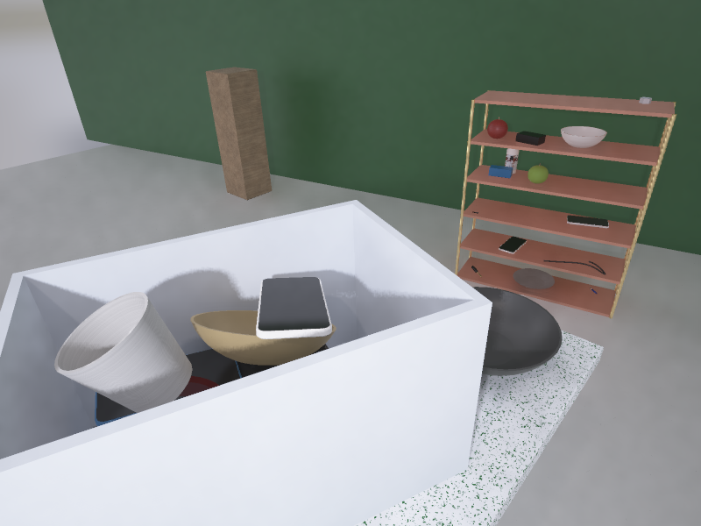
<question>Can you tell how far the phone at [292, 309] is from the camera?
[a] 4.199 m
[b] 0.462 m
[c] 2.012 m
[d] 0.964 m</question>
<answer>[b]</answer>
<question>How far away does the bowl at [251, 344] sit from the point where this was shot?
[a] 0.197 m
[b] 0.425 m</question>
<answer>[b]</answer>
<question>what is distance of the cup at [132, 361] to the camera
[a] 0.370 m
[b] 0.212 m
[c] 0.121 m</question>
<answer>[a]</answer>
<question>How far does the surface at [235, 524] lie from the point of view of this shot?
[a] 0.722 m
[b] 0.369 m</question>
<answer>[b]</answer>
<question>Tell me how far into the scene the surface at [380, 400] sits, measured from the camera.
[a] 0.379 m
[b] 0.582 m</question>
<answer>[a]</answer>
<question>Give the depth of the surface at [415, 451] relative to the camera.
[a] 0.226 m
[b] 0.117 m
[c] 0.436 m
[d] 0.061 m</question>
<answer>[c]</answer>
<question>How far does the bowl at [251, 344] sit from the cup at [132, 361]?
[a] 0.141 m
[b] 0.100 m</question>
<answer>[b]</answer>
<question>the depth at the surface at [256, 446]?
[a] 0.193 m
[b] 0.340 m</question>
<answer>[b]</answer>
